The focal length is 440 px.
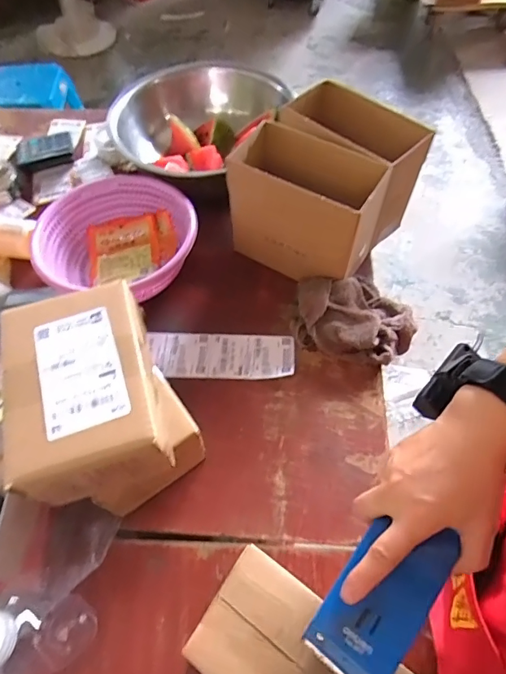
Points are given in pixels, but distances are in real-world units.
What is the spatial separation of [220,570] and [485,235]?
1636 millimetres

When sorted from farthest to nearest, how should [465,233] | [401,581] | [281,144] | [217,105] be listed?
[465,233]
[217,105]
[281,144]
[401,581]

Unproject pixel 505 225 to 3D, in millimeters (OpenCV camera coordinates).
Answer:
(998, -441, 1724)

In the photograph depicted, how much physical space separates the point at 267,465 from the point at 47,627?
309mm

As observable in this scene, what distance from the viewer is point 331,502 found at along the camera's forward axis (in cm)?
56.0

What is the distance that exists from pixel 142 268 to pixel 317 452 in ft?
1.346

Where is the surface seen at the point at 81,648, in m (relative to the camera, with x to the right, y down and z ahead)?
(-0.190, 0.346, 0.484)

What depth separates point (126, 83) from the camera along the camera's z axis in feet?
8.017

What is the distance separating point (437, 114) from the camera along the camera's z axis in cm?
220.0

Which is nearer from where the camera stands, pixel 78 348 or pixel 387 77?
pixel 78 348

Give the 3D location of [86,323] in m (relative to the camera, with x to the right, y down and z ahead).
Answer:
(-0.174, -0.014, 0.456)

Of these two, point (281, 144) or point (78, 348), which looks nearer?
point (78, 348)

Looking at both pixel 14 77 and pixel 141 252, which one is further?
pixel 14 77

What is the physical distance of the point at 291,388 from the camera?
0.641 metres

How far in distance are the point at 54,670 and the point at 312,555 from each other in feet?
1.008

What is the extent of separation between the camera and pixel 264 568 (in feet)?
1.327

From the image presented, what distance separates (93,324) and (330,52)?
2.611 metres

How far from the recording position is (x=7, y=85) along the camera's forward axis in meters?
1.496

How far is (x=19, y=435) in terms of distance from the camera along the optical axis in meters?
0.393

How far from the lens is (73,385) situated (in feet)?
1.371

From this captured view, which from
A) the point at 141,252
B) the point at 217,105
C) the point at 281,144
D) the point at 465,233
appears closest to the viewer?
the point at 281,144

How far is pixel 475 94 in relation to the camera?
7.670 ft

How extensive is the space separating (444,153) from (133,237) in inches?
69.21
